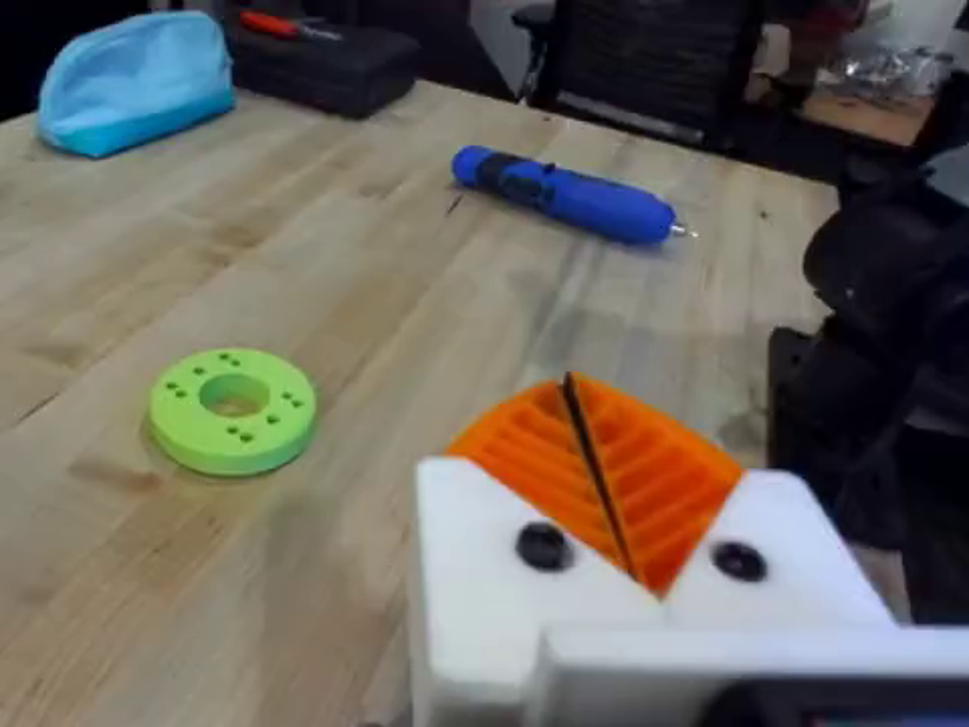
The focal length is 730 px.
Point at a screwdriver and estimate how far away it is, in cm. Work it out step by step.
Position in the image: (566, 192)
Opposite edges: (451, 165), (684, 231)
Apparent size = sqrt((684 - 451)^2 + (231 - 165)^2) = 242 px
Real size: about 22.5 cm
Depth = focal length * real size / apparent size = 730 * 22.5 / 242 = 67.9 cm
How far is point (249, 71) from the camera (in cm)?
83.1
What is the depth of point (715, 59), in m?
1.577
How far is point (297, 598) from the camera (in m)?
0.325
